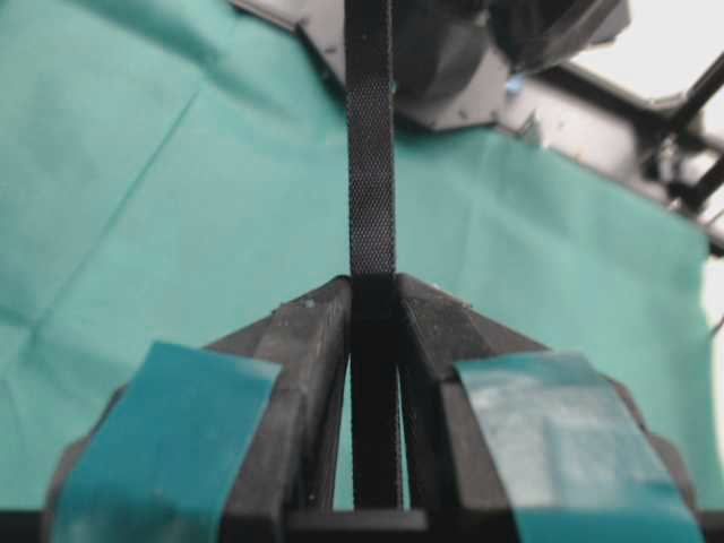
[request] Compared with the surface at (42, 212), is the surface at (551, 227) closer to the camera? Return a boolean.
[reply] False
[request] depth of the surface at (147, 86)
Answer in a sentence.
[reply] The distance from the camera to the surface at (147, 86) is 55.2cm.
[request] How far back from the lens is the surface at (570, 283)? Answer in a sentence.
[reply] From the viewpoint of this photo, the surface at (570, 283) is 60.5cm away.
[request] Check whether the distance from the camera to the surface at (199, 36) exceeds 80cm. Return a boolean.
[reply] False
